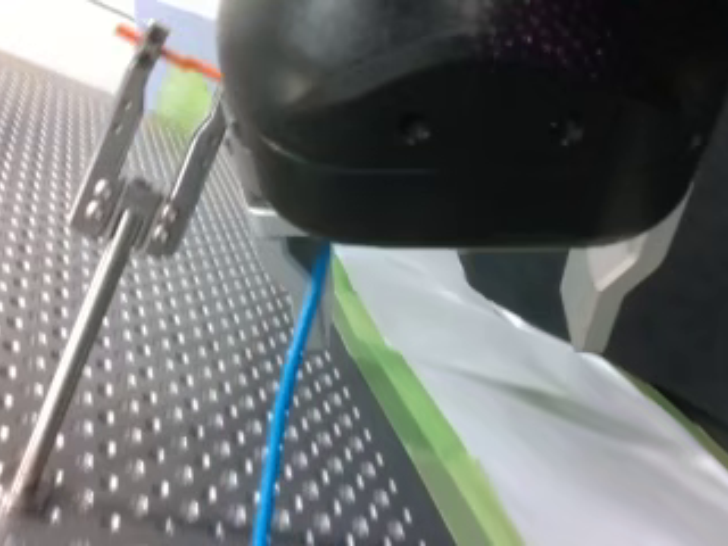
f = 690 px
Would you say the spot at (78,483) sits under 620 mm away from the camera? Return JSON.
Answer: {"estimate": true}
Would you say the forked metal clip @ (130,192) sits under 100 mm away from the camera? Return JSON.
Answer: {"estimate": false}
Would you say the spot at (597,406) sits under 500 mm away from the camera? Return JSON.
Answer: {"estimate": false}
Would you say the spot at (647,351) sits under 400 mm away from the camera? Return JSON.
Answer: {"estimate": false}
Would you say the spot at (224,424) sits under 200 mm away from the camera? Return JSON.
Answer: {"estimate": false}
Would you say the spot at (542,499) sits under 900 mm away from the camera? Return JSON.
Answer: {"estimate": true}
